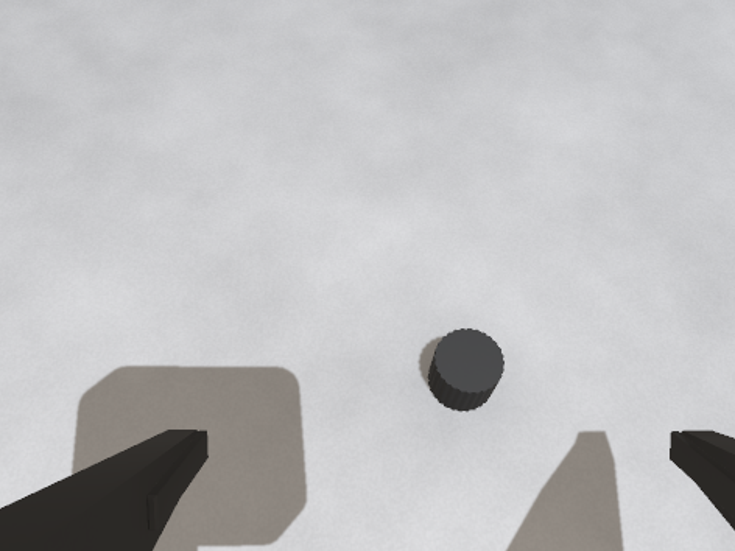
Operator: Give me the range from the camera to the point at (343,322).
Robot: 17.7 centimetres
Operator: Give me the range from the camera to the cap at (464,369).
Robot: 15.7 centimetres
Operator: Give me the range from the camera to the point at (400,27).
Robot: 24.2 centimetres
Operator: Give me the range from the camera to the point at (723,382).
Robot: 17.3 centimetres
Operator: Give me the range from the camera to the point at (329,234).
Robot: 19.2 centimetres
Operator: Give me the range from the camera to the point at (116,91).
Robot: 21.8 centimetres
